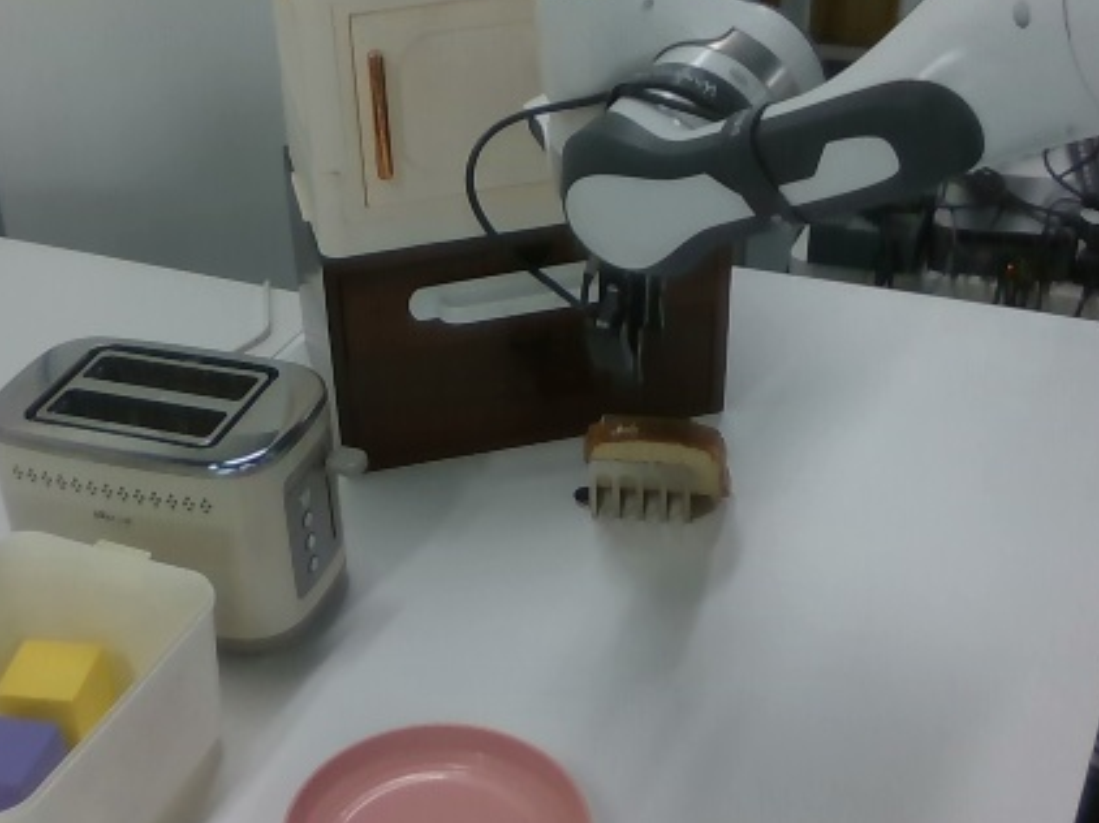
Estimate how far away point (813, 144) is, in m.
0.791
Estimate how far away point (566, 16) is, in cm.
94.0
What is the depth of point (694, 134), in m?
0.854
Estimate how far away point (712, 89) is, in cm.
89.4
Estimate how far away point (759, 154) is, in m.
0.814
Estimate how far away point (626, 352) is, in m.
1.119
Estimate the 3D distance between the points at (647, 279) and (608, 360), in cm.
6.5
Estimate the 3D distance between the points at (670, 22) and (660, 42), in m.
0.017
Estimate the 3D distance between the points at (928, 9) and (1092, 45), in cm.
8.9
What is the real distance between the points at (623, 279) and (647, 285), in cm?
2.9
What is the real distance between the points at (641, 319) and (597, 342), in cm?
4.2
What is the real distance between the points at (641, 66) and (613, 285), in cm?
19.2
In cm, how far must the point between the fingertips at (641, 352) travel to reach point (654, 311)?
3.3
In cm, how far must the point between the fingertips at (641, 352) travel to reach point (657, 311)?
3.4
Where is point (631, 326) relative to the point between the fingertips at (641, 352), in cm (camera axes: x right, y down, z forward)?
-1.9, -1.6, -6.8
